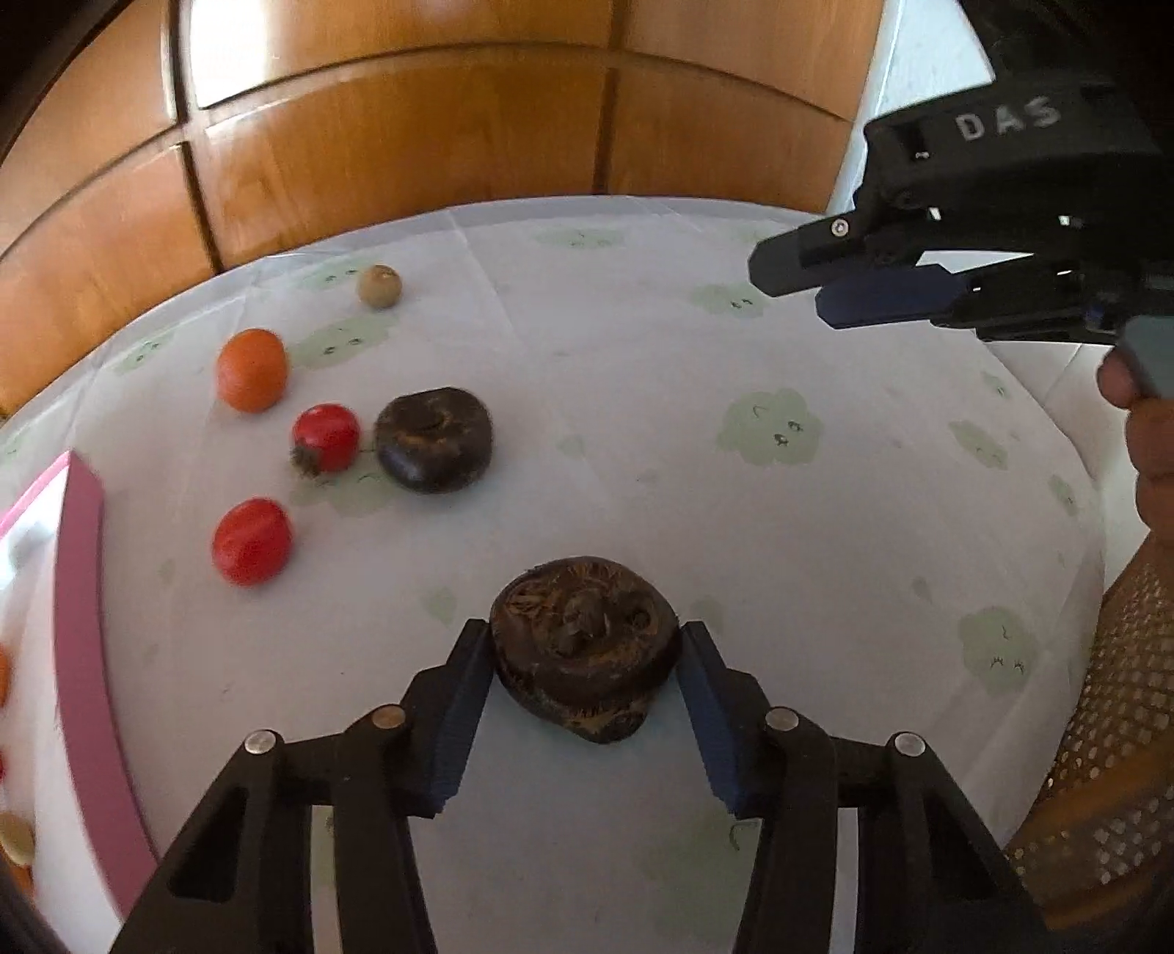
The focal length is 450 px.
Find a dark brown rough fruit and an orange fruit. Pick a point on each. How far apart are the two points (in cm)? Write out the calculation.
Dark brown rough fruit: pixel (584, 646), depth ≈ 10.0 cm
Orange fruit: pixel (252, 369), depth ≈ 14.9 cm
Gap across the image ≈ 17.0 cm
Depth gap = 14.9 − 10.0 = 4.9 cm
Straight-line distance = √(gap across the image² + depth gap²) = √(17.0² + 4.9²) = 17.7 cm
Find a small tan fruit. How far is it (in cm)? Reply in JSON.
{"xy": [380, 287], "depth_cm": 20.6}
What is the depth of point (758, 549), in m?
0.150
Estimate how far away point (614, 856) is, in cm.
9.1
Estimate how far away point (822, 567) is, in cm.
14.8
